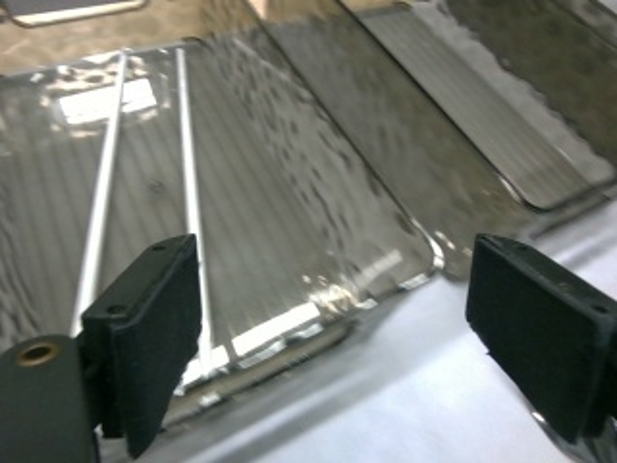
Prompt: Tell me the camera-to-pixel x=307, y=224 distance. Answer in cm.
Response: 24.5

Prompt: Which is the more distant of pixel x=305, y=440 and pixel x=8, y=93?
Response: pixel x=8, y=93

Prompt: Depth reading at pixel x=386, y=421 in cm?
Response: 19.6

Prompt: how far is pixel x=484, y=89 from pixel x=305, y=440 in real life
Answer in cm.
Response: 29.8

